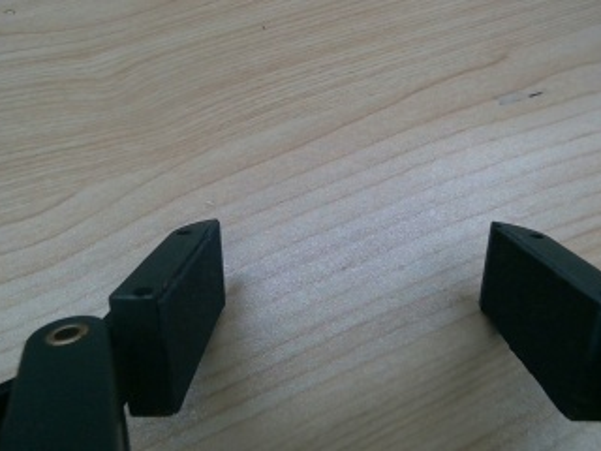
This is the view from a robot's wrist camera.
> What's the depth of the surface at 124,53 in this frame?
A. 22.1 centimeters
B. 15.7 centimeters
B
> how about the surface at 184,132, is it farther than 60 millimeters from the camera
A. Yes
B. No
A
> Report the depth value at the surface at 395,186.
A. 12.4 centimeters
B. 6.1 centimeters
A
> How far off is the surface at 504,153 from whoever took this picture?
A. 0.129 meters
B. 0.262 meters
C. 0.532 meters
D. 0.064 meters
A
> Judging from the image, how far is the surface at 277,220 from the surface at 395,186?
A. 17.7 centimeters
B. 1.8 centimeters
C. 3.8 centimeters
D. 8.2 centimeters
C
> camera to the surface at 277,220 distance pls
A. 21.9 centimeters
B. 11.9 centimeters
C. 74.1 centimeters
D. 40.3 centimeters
B
